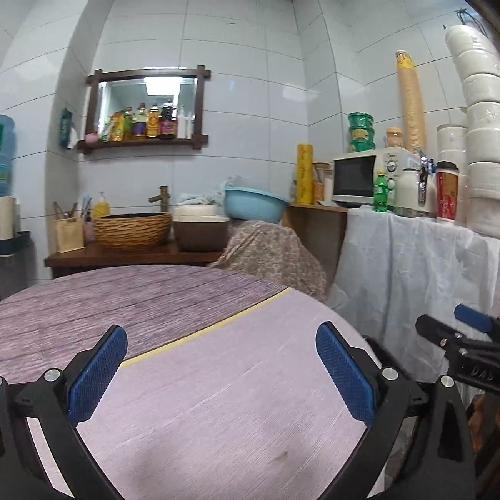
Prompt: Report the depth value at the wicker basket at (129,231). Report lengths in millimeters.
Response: ~895 mm

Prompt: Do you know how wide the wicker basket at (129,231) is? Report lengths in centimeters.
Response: ~14.5 cm

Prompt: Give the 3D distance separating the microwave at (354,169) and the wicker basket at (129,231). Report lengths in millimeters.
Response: ~1017 mm

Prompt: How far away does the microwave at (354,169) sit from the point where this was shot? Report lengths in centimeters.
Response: ~90.0 cm

